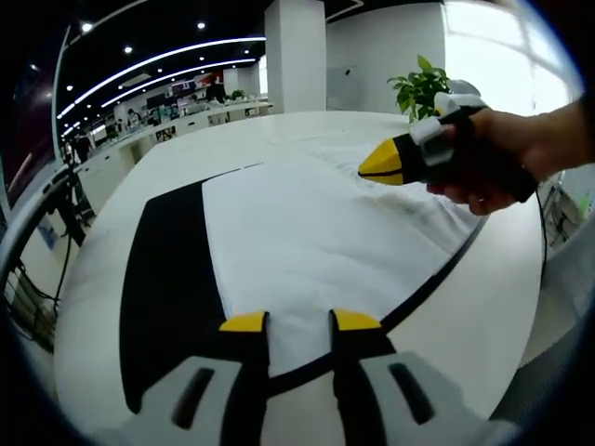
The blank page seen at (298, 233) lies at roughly 184 millimeters from the camera.
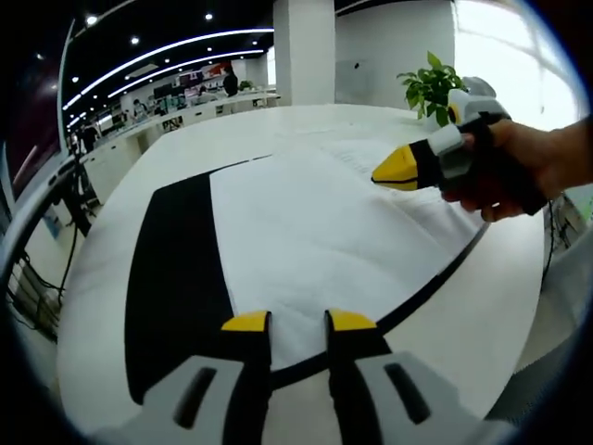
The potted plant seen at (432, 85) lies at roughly 525 millimeters from the camera.
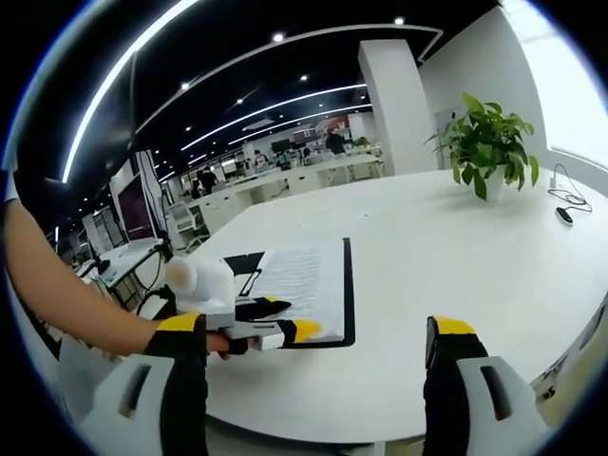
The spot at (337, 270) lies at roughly 390 millimeters from the camera.
